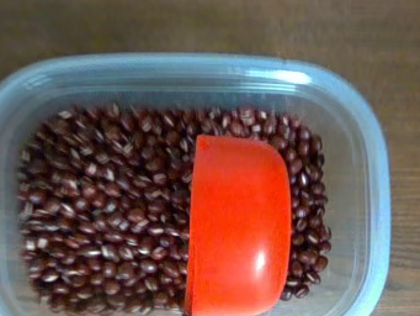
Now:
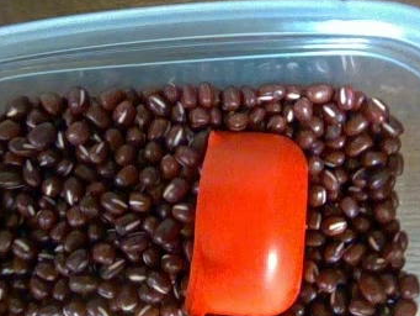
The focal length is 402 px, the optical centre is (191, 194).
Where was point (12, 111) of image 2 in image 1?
[68, 115]
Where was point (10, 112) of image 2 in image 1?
[66, 115]
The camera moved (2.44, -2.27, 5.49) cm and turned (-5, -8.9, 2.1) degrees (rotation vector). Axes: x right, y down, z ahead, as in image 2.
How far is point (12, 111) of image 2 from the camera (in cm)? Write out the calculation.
Same point in image 1: (68, 115)
Lens distortion: small
With the camera's turn undone = (68, 115) rotated by (5, 8.9, -2.1) degrees = (129, 85)
Parallax in x = 129 - 12 = 117 px
Pixels from centre = 129 - 191 = -62 px
Depth = (focal length × move right - pixels from centre × move ahead) / parallax = (402 × 2.44 - (-62) × 5.49) / 117 = (980.88 - (-340.38)) / 117 = 1321.26 / 117 = 11.3 cm
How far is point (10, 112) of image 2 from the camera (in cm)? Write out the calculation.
Same point in image 1: (66, 115)
Lens distortion: small
With the camera's turn undone = (66, 115) rotated by (5, 8.9, -2.1) degrees = (127, 85)
Parallax in x = 127 - 10 = 117 px
Pixels from centre = 127 - 191 = -64 px
Depth = (focal length × move right - pixels from centre × move ahead) / parallax = (402 × 2.44 - (-64) × 5.49) / 117 = (980.88 - (-351.36)) / 117 = 1332.24 / 117 = 11.4 cm
